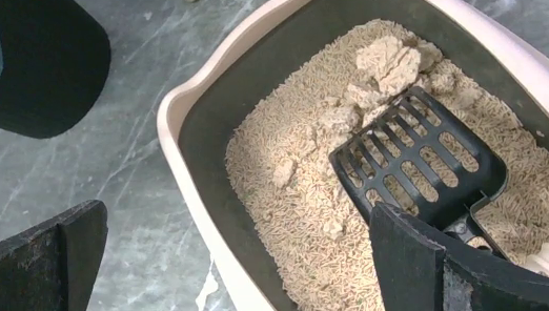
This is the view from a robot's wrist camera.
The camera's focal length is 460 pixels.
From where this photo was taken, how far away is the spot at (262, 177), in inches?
17.1 inches
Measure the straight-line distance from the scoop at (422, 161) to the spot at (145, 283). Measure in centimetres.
30.7 centimetres
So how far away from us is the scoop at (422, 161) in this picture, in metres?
0.316 metres
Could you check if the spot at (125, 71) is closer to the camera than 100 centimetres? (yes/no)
yes
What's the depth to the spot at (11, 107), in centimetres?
49.5 centimetres
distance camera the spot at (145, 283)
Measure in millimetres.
467 millimetres
